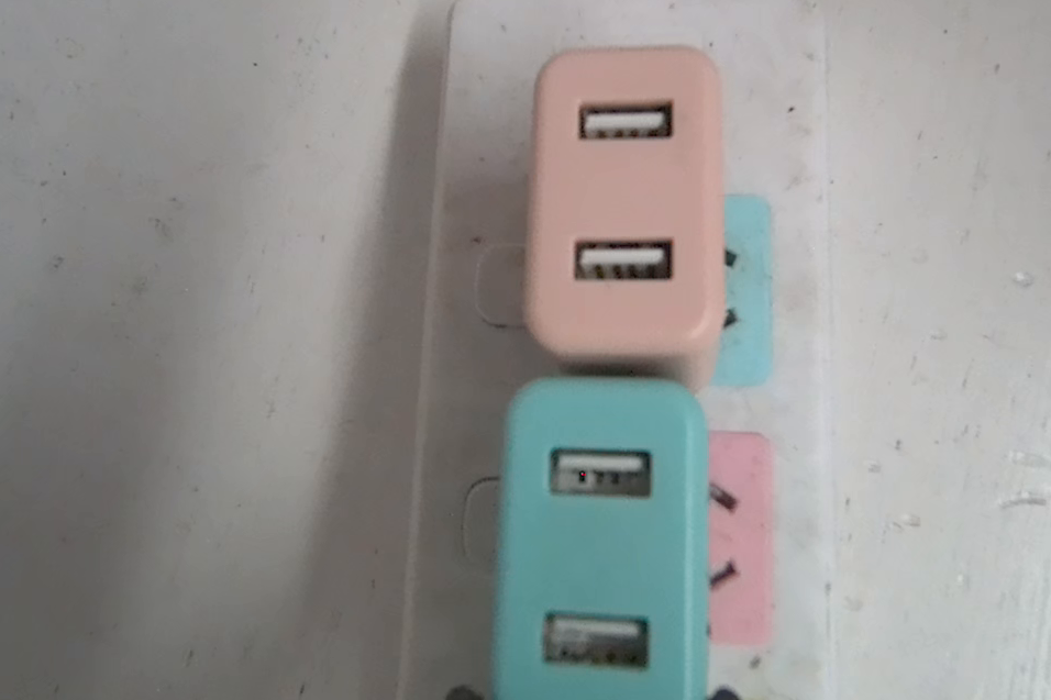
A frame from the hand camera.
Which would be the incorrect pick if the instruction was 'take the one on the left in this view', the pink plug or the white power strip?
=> The white power strip.
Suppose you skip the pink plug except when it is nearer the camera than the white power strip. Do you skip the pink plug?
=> No.
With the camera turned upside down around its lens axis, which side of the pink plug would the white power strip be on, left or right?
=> Left.
